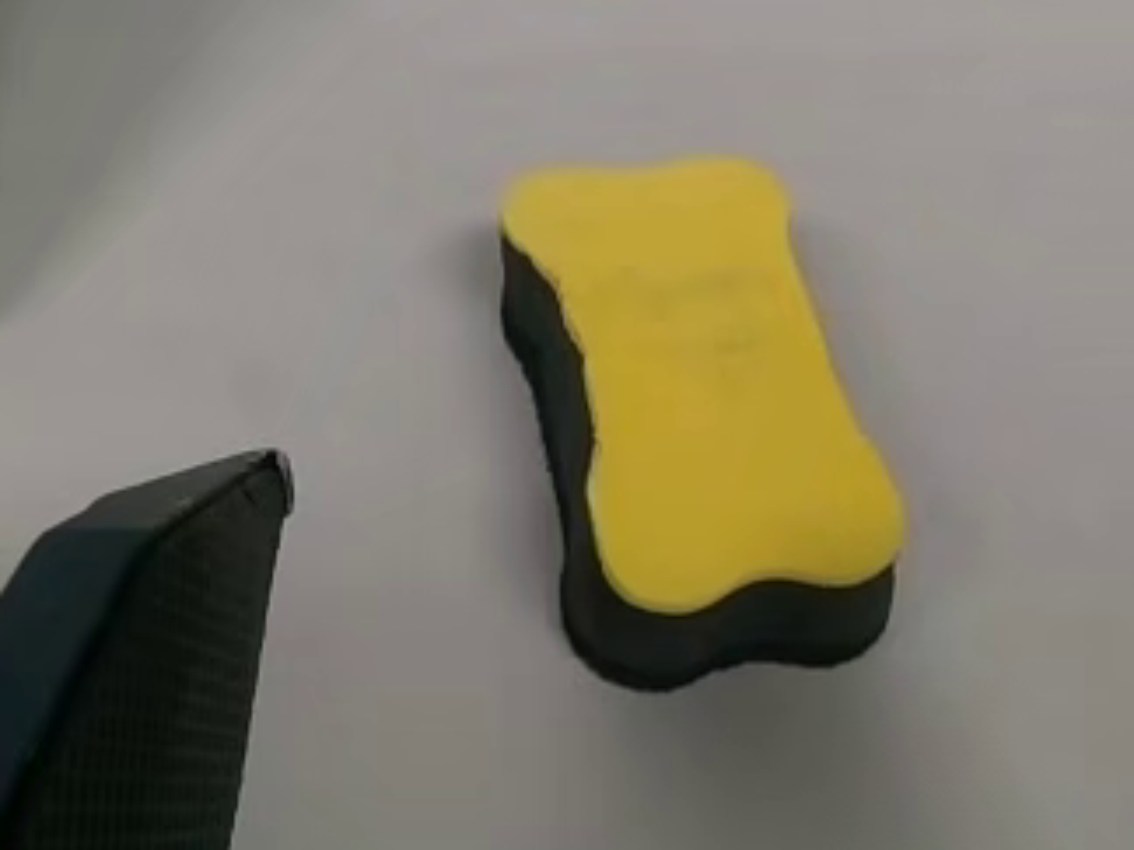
* **width of the eraser in scene:** 35 mm.
